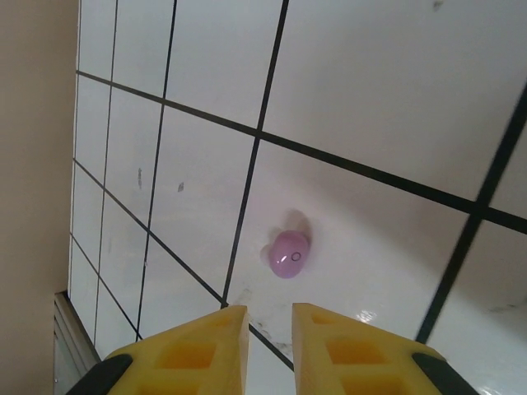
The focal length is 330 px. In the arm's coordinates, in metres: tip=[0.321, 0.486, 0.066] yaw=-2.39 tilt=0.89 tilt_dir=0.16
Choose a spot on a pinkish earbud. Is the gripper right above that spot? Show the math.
Pinkish earbud: pixel (290, 248)
Spot straight below the gripper: (359, 286)
Gap right in the picture ≈ -0.027 m
Gap up in the picture ≈ 0.013 m
Picture right, in the arm's axes = (cos(yaw), sin(yaw)) = (cos(-2.39), sin(-2.39)) = (-0.731, -0.683)
Picture up, in the arm's axes = (-sin(yaw), cos(yaw)) = (0.683, -0.731)
Move = gap right · picture right + gap up · picture up = -0.027 · (-0.731, -0.683) + 0.013 · (0.683, -0.731) = (0.029, 0.009) m
Target = tip + move = (0.321, 0.486) + (0.029, 0.009) = (0.350, 0.495) m
Distance to move = √(0.029² + 0.009²) = 0.030 m
Lined up (within 0.02 m)? 0.030 ≥ 0.02, so no
